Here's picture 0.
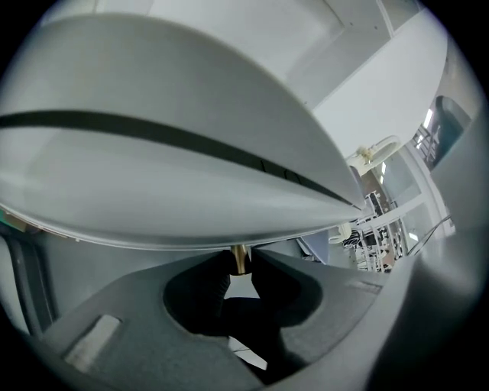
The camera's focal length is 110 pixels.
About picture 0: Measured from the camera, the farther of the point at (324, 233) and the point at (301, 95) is the point at (324, 233).
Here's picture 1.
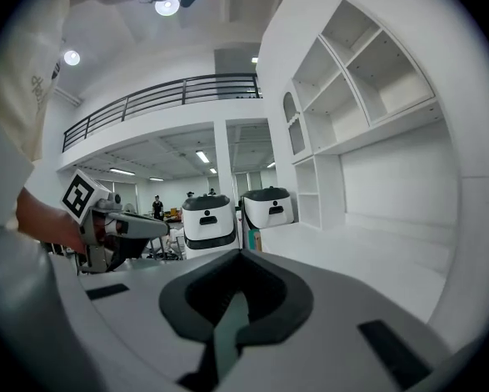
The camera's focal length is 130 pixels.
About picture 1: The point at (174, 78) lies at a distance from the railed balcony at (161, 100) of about 71.9 cm.
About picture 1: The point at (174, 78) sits 205.7 cm from the camera.
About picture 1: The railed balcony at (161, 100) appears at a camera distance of 202.3 cm.
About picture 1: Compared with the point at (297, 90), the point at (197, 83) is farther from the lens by 137.6 cm.
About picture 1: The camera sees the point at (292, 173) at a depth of 155.3 cm.
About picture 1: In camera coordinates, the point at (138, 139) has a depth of 204.9 cm.
